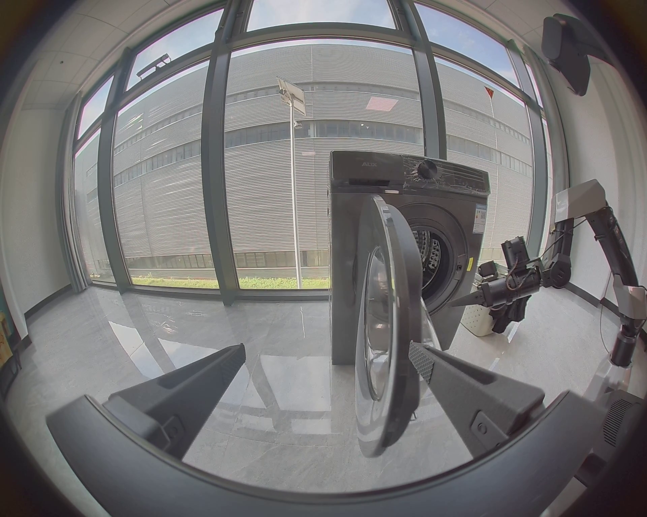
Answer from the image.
Of the point at (325, 335) and the point at (386, 169), which one is farther from the camera? The point at (325, 335) is more distant.
Tell me the distance from the viewpoint to the point at (248, 173). A rough figure will do. Maybe 1033 mm.
What's the z-distance of the point at (228, 272) from the camera? A rough figure will do. The point at (228, 272) sits about 1151 mm away.
Guess how far the point at (218, 114) is from the lens. A rough figure will do. 842 mm.
How far is the point at (297, 247) from where the picture was taken? A rough figure will do. 1185 mm.
Tell me the distance between the camera and the point at (322, 205). A rough figure will do. Approximately 1098 mm.
